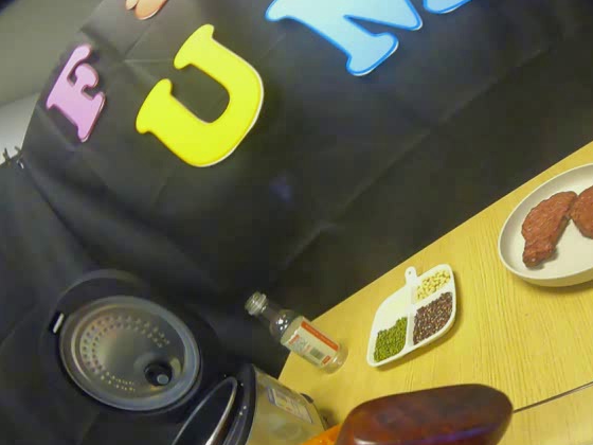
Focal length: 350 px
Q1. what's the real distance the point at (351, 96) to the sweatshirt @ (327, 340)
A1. I'd need a view that shows the sweatshirt, and this one doesn't.

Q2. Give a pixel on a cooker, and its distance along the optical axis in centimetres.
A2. (244, 427), 23.9 cm

